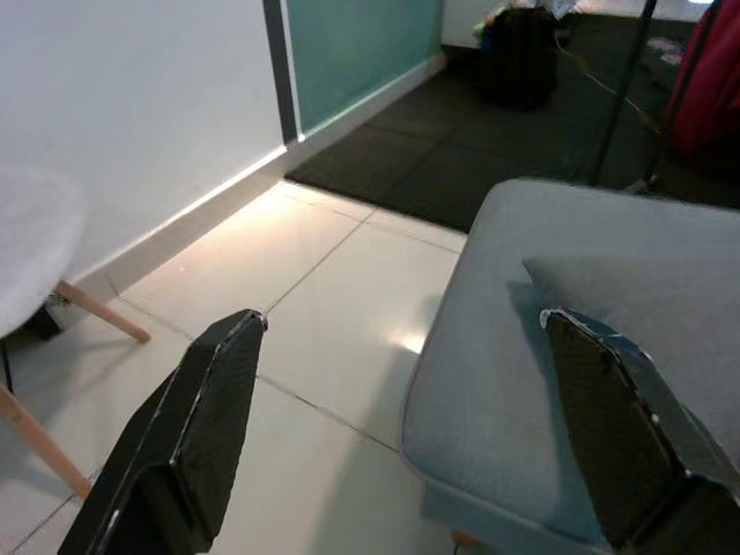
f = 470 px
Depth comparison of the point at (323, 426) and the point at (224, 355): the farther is the point at (323, 426).
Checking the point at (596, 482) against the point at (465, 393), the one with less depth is the point at (596, 482).
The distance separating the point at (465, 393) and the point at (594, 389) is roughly 39.5 centimetres.
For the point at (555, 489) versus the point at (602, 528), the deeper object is the point at (555, 489).
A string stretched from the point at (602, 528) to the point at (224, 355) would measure 7.3 centimetres.
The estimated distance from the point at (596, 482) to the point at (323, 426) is 79.7 centimetres.
